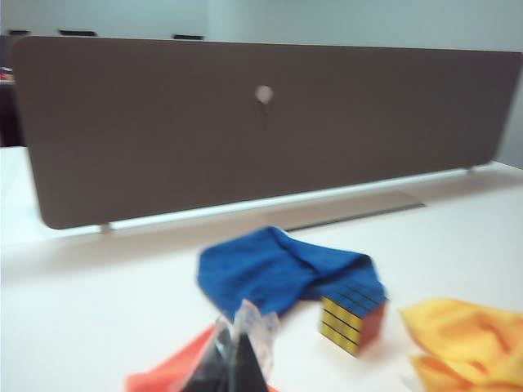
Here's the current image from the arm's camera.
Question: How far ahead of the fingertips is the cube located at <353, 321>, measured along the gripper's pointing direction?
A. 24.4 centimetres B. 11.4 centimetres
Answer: A

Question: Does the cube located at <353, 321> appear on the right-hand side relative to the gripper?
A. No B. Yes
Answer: B

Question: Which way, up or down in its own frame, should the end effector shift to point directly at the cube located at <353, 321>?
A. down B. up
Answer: A

